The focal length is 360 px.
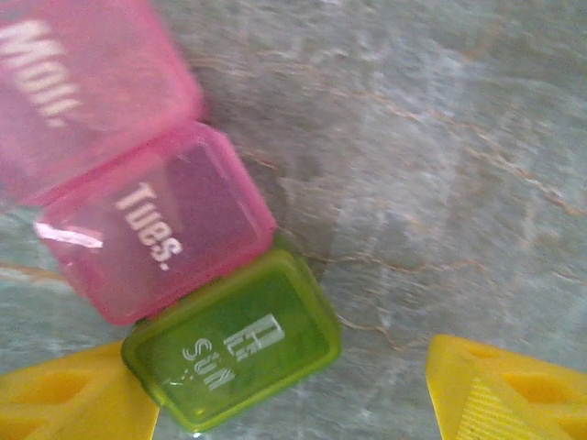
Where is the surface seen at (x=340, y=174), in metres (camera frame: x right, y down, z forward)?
(0.011, -0.011, 0.092)

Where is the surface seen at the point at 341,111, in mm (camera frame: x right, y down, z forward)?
(11, -26, 89)

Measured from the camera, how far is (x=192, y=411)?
0.076m

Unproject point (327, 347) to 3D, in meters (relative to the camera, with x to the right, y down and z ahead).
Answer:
(0.006, 0.028, 0.075)

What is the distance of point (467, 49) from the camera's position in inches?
3.48

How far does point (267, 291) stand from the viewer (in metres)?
0.071

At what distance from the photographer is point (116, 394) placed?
6.8cm

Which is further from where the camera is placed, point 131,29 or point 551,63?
point 551,63

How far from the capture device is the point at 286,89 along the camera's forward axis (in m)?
0.086

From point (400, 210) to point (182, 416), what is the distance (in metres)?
0.072

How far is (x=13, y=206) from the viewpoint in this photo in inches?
3.40

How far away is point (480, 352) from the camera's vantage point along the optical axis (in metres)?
0.081

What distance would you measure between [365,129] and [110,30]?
58 mm

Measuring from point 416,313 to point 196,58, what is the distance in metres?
0.089

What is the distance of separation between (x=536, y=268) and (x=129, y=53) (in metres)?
0.116

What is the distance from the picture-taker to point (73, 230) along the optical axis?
0.067m

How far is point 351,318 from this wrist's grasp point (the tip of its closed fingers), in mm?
18

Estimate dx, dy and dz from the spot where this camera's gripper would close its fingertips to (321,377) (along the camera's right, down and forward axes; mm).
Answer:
(7, 12, 11)

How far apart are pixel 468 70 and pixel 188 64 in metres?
0.069

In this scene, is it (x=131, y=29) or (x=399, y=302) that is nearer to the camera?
(x=131, y=29)

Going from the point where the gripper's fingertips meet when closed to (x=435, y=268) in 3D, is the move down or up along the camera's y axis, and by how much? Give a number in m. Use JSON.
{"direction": "up", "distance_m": 0.021}

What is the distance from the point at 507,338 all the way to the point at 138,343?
103mm

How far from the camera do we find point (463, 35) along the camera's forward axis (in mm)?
87

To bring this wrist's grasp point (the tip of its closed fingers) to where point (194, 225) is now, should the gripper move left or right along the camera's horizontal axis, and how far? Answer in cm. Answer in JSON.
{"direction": "left", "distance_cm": 2.0}
